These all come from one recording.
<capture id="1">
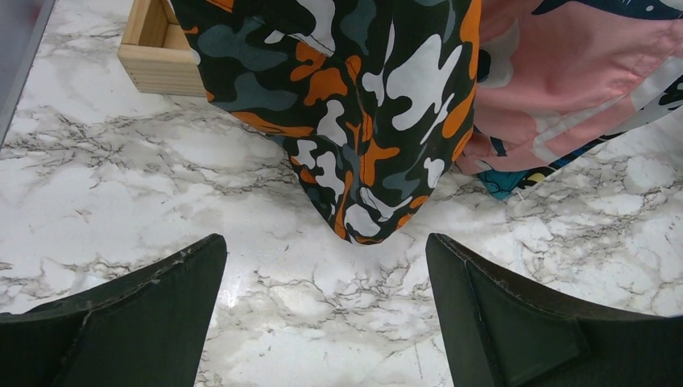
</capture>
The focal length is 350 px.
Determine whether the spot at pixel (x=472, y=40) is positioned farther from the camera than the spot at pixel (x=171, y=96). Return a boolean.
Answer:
false
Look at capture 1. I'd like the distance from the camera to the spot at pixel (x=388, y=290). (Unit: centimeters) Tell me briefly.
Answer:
Maybe 33.0 cm.
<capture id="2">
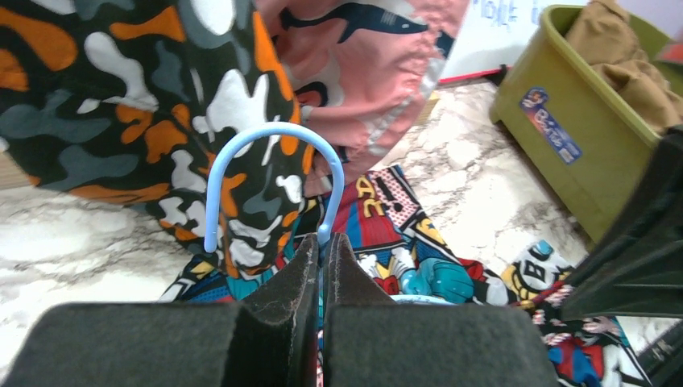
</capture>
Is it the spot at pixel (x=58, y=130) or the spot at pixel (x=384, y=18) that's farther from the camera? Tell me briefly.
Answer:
The spot at pixel (x=384, y=18) is farther.
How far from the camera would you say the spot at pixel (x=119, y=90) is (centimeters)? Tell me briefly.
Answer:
About 17.4 cm from the camera.
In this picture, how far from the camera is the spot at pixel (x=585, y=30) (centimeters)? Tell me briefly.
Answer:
Looks like 50.6 cm.
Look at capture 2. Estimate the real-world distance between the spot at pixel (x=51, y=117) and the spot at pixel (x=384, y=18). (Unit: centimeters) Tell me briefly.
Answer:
They're about 20.4 cm apart.
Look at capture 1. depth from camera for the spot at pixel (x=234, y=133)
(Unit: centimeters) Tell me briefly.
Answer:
Maybe 37.0 cm.
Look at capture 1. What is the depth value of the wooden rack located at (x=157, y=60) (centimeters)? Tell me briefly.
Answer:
Around 33.2 cm.
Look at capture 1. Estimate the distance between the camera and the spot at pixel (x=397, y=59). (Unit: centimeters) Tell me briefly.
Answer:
About 13.9 cm.
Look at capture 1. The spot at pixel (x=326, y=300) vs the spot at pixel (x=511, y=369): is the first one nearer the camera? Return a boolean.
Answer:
false
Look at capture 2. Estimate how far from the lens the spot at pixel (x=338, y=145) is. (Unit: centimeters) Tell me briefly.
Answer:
32.1 cm or so.
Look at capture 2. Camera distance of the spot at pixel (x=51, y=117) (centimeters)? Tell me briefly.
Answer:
Around 16.7 cm.
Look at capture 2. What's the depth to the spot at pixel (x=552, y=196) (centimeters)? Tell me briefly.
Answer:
It's 53.0 cm away.
